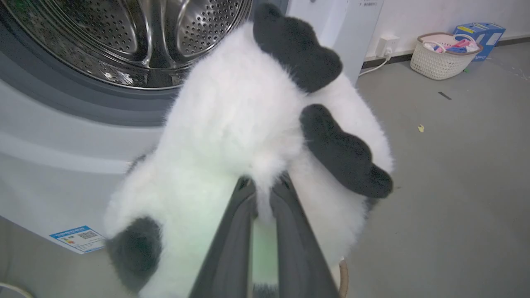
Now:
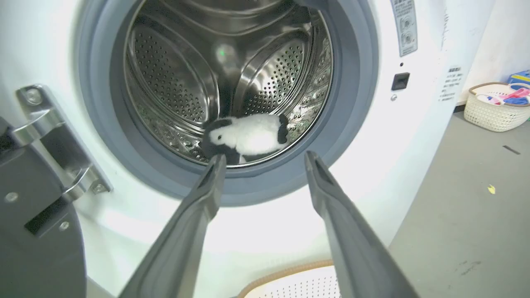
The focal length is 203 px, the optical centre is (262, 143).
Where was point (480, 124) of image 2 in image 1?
[423, 73]
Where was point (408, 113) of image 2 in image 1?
[330, 24]
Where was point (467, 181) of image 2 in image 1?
[402, 121]
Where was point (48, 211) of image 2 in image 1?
out of view
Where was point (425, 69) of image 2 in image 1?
out of view
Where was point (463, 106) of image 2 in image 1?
[410, 54]
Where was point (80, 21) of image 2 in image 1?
out of view
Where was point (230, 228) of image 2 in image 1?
[153, 154]
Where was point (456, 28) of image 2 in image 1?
out of view
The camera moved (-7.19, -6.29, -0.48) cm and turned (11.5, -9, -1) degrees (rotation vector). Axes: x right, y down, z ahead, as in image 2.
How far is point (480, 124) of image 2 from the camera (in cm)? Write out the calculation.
Same point in image 1: (423, 73)
Lens distortion: too large to triangulate
Depth by eye ~ 93.5 cm
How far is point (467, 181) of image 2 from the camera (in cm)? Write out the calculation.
Same point in image 1: (402, 121)
Lens distortion: too large to triangulate
Depth by eye ~ 69.4 cm
